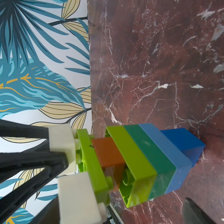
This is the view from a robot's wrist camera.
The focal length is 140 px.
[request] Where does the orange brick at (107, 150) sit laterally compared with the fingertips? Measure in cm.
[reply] The sideways correction needed to align the end effector with the orange brick at (107, 150) is 1.1 cm left.
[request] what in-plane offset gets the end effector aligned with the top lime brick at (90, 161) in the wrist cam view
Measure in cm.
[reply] Relative to where the gripper currently aims, the top lime brick at (90, 161) lies 2.2 cm left and 2.0 cm up.
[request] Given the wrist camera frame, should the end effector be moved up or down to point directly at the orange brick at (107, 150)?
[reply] To face the orange brick at (107, 150) head-on, the arm should shift in its camera frame up.
